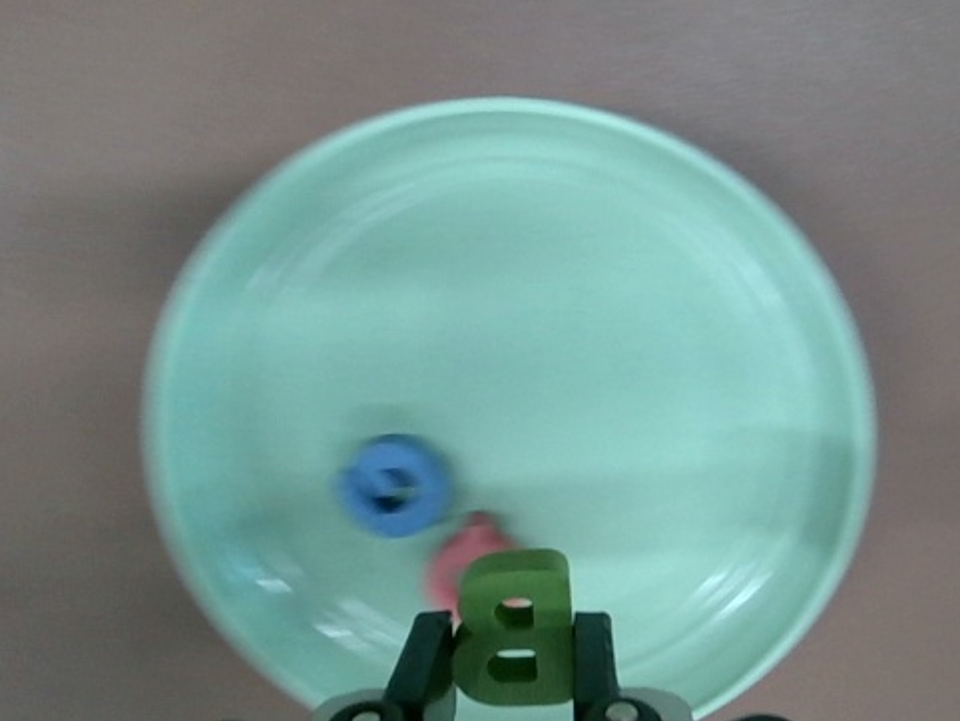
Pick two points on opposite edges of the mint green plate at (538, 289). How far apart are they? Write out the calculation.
Actual size ≈ 19.5 cm
Edges: (146, 396), (873, 411)
Size in the image = √((873 − 146)² + (411 − 396)²) = 727 px
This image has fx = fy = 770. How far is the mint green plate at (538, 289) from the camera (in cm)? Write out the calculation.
Distance from the camera = focal length × actual size ÷ size in the image = 770 × 19.5 ÷ 727 = 20.7 cm
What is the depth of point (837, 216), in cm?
21.6
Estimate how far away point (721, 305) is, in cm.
21.7
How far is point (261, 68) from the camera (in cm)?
20.6
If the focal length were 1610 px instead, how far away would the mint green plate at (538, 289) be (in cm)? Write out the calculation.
Distance from the camera = focal length × actual size ÷ size in the image = 1610 × 19.5 ÷ 727 = 43.2 cm
